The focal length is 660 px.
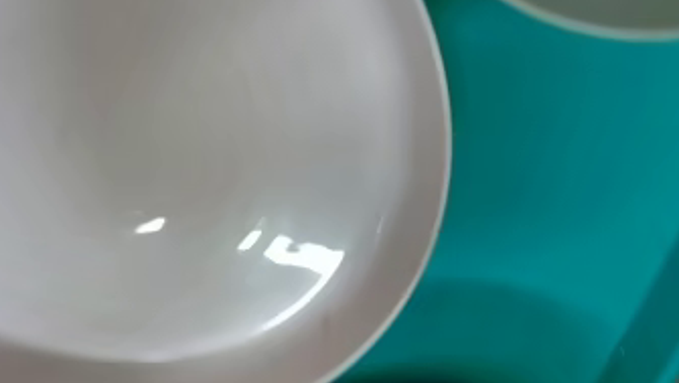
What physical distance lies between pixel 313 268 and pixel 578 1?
10.9 cm

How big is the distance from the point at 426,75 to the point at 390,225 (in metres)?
0.046

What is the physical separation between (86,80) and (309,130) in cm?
5.8

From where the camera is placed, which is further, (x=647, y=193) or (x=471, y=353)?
(x=471, y=353)

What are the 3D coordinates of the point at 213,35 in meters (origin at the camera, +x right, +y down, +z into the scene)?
(-0.031, -0.039, 0.168)

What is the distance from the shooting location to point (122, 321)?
0.680 ft

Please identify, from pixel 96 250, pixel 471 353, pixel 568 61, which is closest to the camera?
pixel 568 61

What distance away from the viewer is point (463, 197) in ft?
0.624

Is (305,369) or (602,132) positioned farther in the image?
(305,369)

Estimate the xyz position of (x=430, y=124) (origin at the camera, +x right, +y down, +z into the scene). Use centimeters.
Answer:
(2.4, -1.8, 17.4)

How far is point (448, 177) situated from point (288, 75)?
0.050m

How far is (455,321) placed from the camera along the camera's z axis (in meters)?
0.211

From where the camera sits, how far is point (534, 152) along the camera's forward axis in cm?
18.4

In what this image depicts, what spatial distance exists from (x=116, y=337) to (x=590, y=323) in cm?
15.3

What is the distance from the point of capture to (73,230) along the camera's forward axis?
0.194 m

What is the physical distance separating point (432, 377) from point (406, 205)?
7.0 cm

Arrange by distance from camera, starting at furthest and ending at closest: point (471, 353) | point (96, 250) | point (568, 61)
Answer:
point (471, 353), point (96, 250), point (568, 61)

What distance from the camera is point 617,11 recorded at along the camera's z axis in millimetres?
125

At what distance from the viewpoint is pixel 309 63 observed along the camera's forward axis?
171mm

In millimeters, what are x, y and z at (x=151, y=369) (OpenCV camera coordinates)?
(-60, 57, 211)

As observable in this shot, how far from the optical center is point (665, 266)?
201mm

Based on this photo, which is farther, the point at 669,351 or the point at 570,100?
the point at 669,351

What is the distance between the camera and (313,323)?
0.204m
